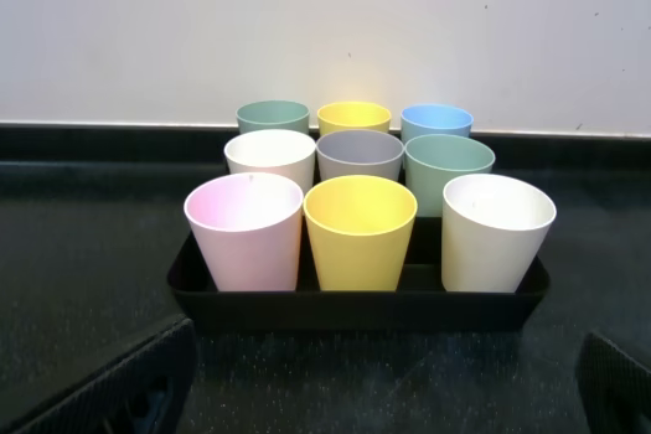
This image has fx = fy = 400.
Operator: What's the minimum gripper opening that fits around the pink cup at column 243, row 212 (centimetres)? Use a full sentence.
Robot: The width of the pink cup at column 243, row 212 is 6.5 cm.
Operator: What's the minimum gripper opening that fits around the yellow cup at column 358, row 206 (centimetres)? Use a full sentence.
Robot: The width of the yellow cup at column 358, row 206 is 6.3 cm.
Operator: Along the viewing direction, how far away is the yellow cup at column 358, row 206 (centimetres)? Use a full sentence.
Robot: The distance from the camera to the yellow cup at column 358, row 206 is 29.7 cm.
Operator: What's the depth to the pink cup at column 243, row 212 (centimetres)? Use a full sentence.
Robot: The camera sees the pink cup at column 243, row 212 at a depth of 28.8 cm.
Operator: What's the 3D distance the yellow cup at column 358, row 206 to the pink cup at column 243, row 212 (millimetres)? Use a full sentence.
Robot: Between the yellow cup at column 358, row 206 and the pink cup at column 243, row 212, the distance is 83 mm.
